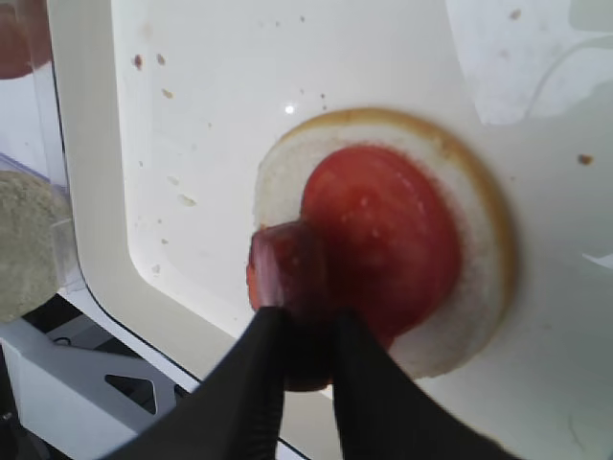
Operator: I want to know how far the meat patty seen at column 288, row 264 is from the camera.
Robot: The meat patty seen at column 288, row 264 sits about 0.114 meters away.
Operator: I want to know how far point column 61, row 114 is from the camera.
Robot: Point column 61, row 114 sits about 0.209 meters away.
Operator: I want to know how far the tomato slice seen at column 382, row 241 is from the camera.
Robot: The tomato slice seen at column 382, row 241 sits about 0.134 meters away.
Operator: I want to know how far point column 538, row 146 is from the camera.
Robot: Point column 538, row 146 sits about 0.124 meters away.
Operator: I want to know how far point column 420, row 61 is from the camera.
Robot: Point column 420, row 61 sits about 0.134 meters away.
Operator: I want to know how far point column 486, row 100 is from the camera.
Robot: Point column 486, row 100 sits about 0.128 meters away.
